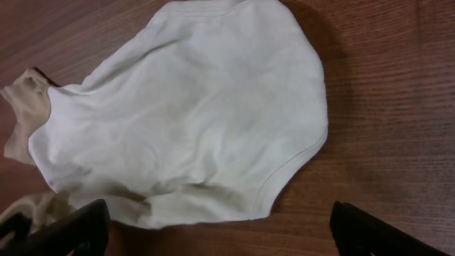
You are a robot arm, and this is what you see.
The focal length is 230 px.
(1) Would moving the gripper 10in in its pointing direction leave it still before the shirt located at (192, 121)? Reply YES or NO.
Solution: NO
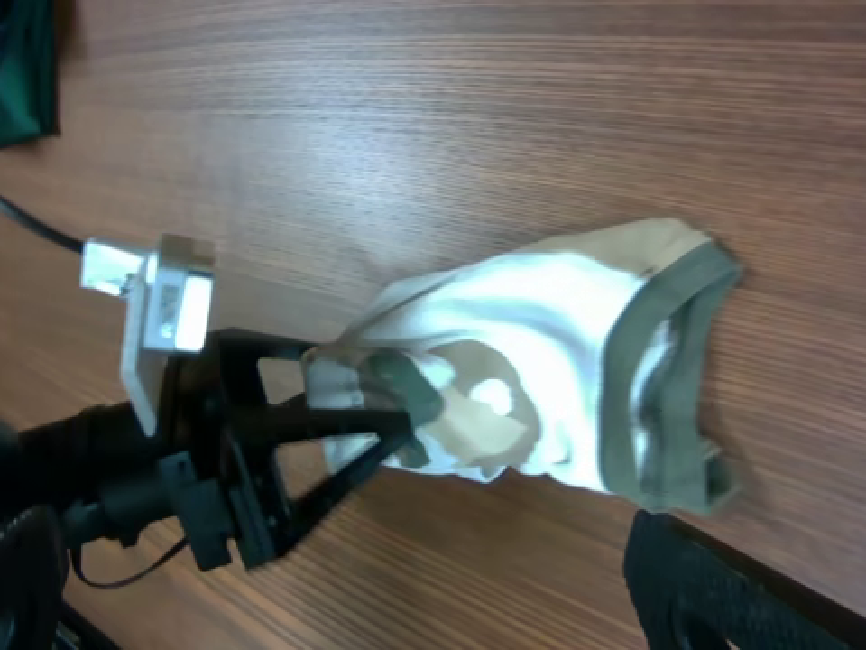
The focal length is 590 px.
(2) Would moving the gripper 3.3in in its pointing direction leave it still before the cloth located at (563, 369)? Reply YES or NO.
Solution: YES
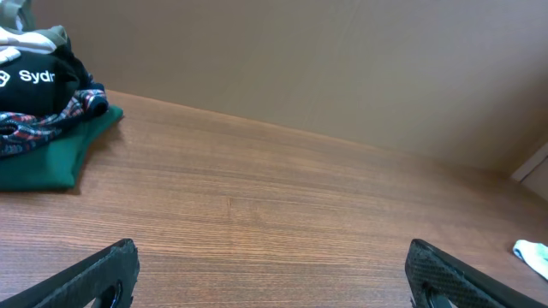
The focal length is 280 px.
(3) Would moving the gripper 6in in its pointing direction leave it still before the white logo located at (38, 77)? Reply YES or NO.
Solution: YES
